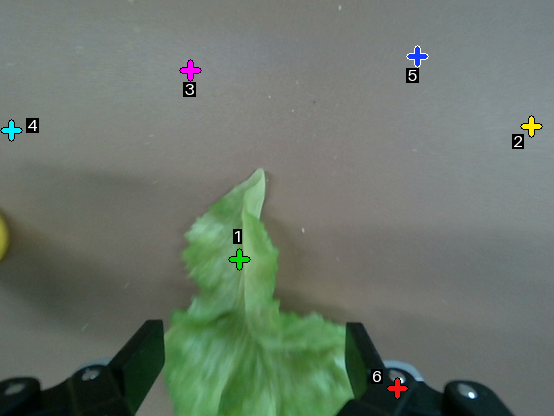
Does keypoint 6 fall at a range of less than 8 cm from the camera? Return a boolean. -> false
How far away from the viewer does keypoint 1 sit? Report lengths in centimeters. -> roughly 19.0 cm
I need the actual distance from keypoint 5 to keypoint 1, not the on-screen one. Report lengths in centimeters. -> roughly 14.5 cm
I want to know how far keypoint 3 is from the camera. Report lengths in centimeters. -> roughly 18.6 cm
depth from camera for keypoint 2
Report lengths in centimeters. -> roughly 17.4 cm
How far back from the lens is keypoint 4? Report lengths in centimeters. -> roughly 20.2 cm
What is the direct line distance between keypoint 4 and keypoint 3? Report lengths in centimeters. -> roughly 11.8 cm
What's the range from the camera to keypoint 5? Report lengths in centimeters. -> roughly 17.4 cm
